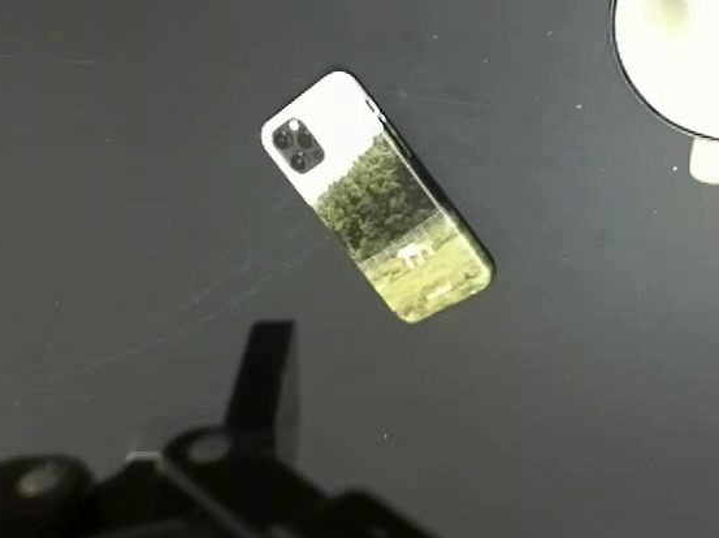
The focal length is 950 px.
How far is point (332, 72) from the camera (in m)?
0.54
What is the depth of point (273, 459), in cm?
11.5
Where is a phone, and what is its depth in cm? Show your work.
Pixel: (332, 143)
Edges: (297, 96), (453, 303)
Size in pixels = √((453 − 297)² + (303 − 96)²) = 259 px
Physical size ≈ 15.2 cm
Depth = focal length × physical size / size in pixels = 950 × 15.2 / 259 = 55.8 cm
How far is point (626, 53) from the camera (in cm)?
37.0
